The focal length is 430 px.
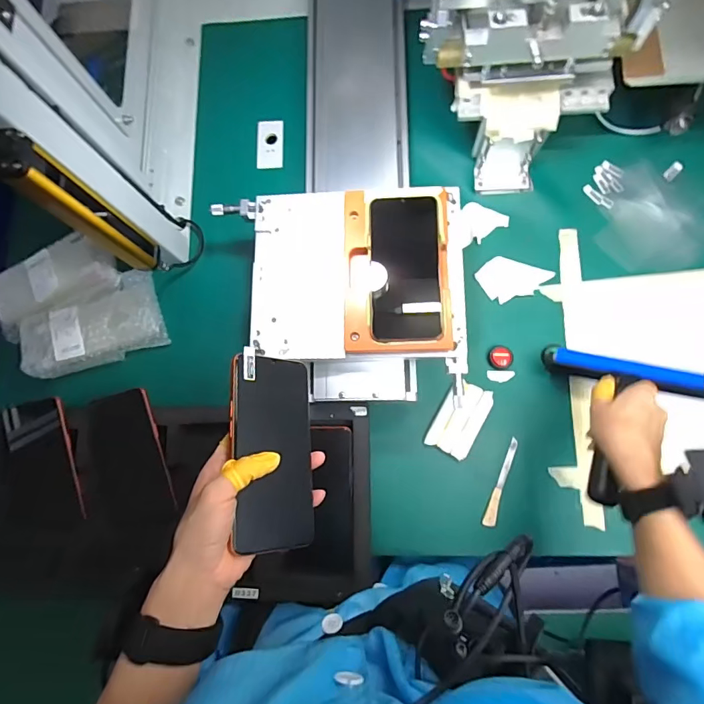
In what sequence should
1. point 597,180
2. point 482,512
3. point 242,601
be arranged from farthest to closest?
point 597,180, point 482,512, point 242,601

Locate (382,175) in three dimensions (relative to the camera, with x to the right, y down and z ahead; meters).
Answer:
(0.038, -0.219, 0.541)

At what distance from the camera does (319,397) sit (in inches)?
19.69

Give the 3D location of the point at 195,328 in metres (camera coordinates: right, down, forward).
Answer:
(-0.225, -0.033, 0.623)

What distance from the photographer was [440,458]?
557mm

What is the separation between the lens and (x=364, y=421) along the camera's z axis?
0.52 meters

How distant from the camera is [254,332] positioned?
48.9 centimetres

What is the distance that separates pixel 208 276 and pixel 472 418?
41.8 centimetres

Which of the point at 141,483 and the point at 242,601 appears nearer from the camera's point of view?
the point at 242,601

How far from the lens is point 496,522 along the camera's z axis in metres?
0.54

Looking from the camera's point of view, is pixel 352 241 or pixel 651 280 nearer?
pixel 352 241

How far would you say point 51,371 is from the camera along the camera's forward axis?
581 mm

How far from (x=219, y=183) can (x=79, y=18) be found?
39.0cm

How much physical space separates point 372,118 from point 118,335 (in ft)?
1.42

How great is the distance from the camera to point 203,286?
2.056ft

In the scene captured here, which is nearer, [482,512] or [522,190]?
[482,512]

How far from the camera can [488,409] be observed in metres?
0.56

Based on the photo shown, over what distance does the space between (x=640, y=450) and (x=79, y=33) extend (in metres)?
0.97

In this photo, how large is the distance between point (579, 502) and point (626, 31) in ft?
1.70

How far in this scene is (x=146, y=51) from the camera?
1.845 ft

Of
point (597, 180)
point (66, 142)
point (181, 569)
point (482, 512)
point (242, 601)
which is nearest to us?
point (181, 569)

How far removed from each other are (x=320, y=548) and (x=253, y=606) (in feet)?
0.31

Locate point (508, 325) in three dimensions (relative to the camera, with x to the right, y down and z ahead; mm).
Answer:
(209, -35, 581)
